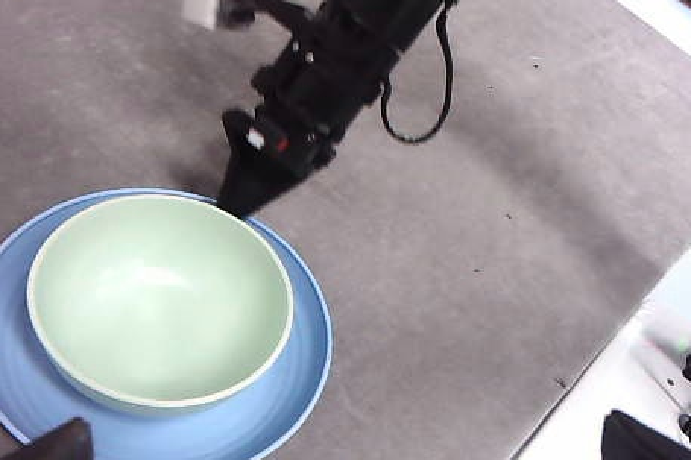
Vertical direction of the plate located at (296, 386) from the bowl located at (158, 298) in the frame: down
If the bowl located at (158, 298) were picked up and set down at the plate located at (296, 386), it would have traveled across the image to the right.
